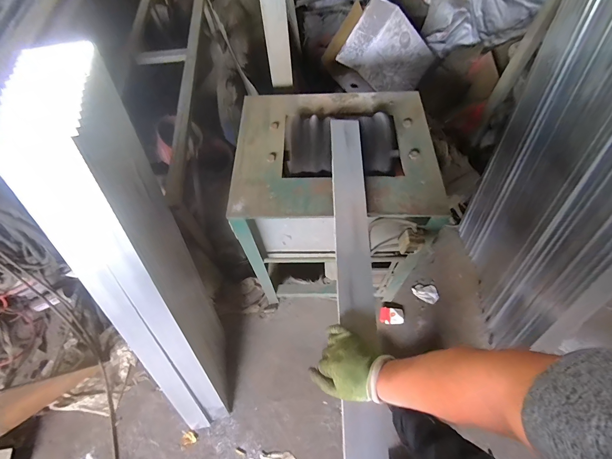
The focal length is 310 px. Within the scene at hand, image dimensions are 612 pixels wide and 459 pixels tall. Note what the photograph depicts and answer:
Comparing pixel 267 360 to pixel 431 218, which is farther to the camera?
pixel 267 360

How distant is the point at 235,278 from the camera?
1425 mm

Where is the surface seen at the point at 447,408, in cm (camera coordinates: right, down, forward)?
(19.3, 24.4, 41.5)

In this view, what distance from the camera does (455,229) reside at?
61.95 inches

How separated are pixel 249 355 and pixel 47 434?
799 millimetres

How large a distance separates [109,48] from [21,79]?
1980 millimetres

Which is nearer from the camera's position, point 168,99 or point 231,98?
point 168,99

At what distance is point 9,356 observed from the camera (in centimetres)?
128.3

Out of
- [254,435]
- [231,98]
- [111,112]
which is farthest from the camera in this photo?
[231,98]

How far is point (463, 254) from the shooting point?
1.48m

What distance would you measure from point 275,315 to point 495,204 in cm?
108.2

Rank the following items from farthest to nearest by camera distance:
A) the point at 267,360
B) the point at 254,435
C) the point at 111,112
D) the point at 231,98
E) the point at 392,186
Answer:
the point at 231,98 > the point at 267,360 > the point at 254,435 > the point at 392,186 > the point at 111,112

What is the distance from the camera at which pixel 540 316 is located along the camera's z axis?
1217 mm

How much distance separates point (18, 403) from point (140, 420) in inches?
15.92

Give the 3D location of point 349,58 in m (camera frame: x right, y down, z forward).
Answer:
(0.219, -0.854, 1.520)

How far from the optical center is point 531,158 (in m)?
1.10

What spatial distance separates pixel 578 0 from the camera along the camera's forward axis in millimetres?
908

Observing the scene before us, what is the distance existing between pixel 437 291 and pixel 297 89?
5.033 feet

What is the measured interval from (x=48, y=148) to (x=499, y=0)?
2.38m

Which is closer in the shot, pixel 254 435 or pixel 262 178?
pixel 262 178

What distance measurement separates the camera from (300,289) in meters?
1.46

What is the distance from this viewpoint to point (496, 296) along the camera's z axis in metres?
1.28

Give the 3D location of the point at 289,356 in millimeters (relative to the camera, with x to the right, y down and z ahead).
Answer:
(-71, 564, 1353)
